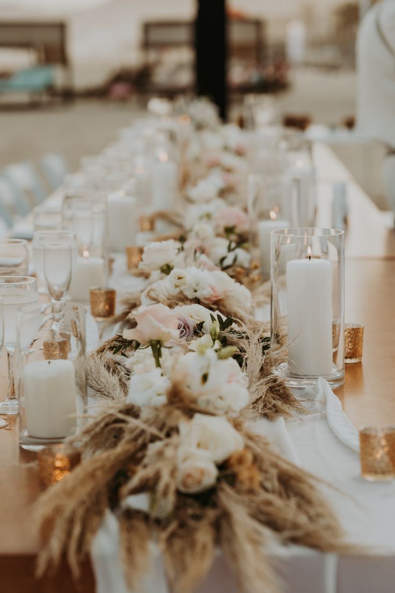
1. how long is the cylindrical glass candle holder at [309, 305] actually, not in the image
0.22 m.
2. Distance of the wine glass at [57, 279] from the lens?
2.00 m.
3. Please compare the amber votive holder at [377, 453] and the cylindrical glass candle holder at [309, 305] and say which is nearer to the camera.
The amber votive holder.
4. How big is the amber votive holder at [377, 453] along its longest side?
0.06 m.
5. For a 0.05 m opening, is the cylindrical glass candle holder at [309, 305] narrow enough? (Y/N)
N.
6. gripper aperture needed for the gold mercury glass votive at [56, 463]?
0.05 m.
